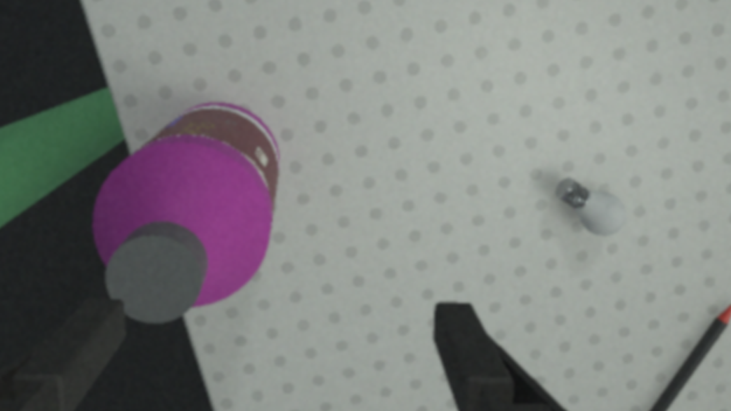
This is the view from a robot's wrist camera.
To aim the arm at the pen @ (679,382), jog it 234 mm right and 167 mm down.
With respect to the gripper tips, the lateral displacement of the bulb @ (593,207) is 158 mm right.
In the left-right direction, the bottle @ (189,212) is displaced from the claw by 40 mm left.
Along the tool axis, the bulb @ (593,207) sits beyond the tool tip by 219 mm.
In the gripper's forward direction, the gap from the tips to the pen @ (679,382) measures 243 mm.
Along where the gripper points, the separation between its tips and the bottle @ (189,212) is 98 mm.
